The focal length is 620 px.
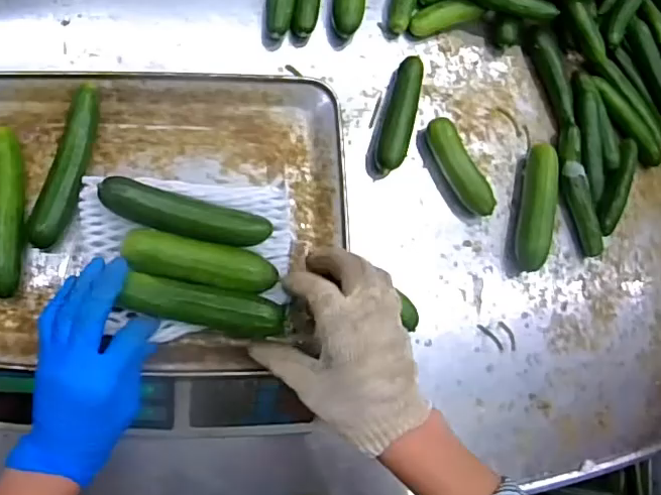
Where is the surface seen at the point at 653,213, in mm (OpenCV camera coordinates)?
(437, -27, 749)

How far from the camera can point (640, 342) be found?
71.3cm

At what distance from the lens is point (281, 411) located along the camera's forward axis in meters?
0.531

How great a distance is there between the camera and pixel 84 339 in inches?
15.31

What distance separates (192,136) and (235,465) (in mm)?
311

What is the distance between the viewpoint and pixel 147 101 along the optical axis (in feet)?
1.575

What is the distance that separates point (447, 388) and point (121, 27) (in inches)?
20.13

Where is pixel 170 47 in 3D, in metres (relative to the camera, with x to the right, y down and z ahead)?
(-0.166, -0.210, 0.610)

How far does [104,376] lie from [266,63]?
389 millimetres

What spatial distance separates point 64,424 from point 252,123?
0.283 metres

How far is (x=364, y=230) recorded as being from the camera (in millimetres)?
632

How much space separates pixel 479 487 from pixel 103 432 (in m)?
0.259

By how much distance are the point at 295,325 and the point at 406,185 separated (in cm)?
22.7

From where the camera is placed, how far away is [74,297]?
40.1 cm

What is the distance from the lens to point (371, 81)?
66.3cm

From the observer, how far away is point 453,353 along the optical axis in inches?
25.07

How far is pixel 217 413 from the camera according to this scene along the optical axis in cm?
51.8

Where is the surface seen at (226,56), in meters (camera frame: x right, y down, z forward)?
(-0.109, -0.203, 0.629)
